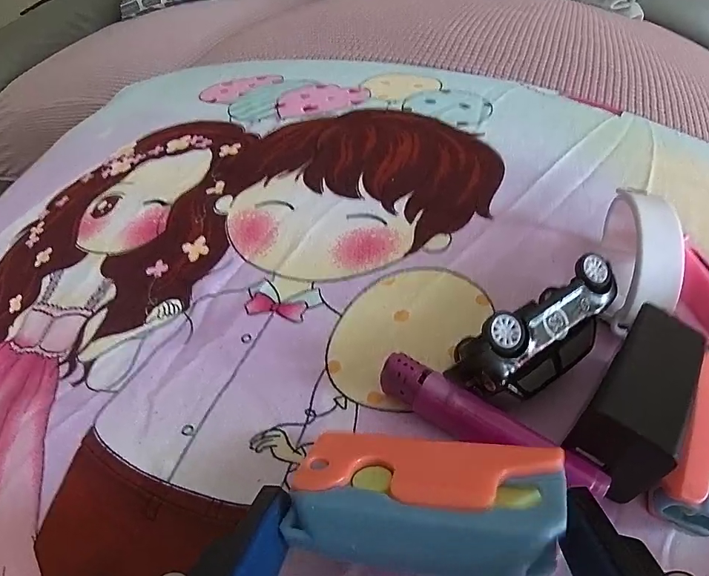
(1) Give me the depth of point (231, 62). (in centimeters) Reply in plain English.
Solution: The distance from the camera to point (231, 62) is 43.7 cm.
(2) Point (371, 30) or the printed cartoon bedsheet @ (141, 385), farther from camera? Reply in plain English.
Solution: Looking at point (371, 30) and the printed cartoon bedsheet @ (141, 385), the one further back is point (371, 30).
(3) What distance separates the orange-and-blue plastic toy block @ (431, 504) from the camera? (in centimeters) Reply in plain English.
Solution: From where the picture was taken, the orange-and-blue plastic toy block @ (431, 504) is about 9.1 cm away.
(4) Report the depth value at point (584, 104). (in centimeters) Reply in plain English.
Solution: Measured from the camera, point (584, 104) is 29.4 cm away.
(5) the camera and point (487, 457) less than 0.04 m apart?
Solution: No.
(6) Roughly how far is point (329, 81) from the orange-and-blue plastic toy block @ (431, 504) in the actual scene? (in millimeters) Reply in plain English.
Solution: Point (329, 81) and the orange-and-blue plastic toy block @ (431, 504) are 313 mm apart.
